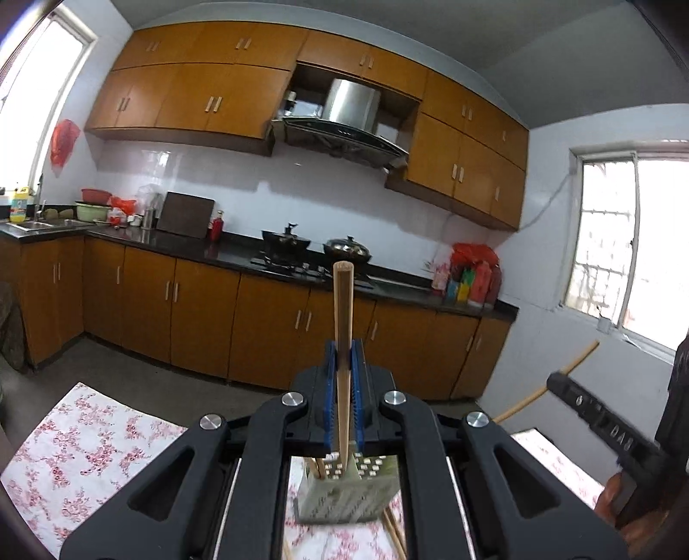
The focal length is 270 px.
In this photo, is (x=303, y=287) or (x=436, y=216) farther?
(x=436, y=216)

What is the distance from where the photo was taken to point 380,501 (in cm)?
26.9

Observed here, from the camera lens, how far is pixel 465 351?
169.8 cm

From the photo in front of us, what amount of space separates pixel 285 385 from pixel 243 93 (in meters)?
1.84

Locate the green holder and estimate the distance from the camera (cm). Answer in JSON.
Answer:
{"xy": [366, 486], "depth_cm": 24.8}

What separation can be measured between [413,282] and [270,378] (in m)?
1.33

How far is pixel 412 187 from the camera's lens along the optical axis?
172.7 centimetres

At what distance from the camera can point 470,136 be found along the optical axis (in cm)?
161.9

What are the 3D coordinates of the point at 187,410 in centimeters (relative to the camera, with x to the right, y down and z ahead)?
(-81.7, 68.4, 109.6)

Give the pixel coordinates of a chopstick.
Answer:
[342, 327]

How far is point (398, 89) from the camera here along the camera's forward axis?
4.787 feet

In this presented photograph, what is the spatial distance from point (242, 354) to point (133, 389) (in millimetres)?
710

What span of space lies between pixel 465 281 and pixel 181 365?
7.114ft

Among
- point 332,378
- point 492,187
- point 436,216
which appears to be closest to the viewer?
point 332,378

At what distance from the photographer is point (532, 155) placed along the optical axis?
1.70 meters

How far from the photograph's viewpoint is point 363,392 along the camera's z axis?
0.265 ft

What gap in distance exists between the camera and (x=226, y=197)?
1738 millimetres

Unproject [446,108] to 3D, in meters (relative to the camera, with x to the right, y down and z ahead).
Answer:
(0.754, -1.252, 1.543)

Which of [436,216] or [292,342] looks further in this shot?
[436,216]
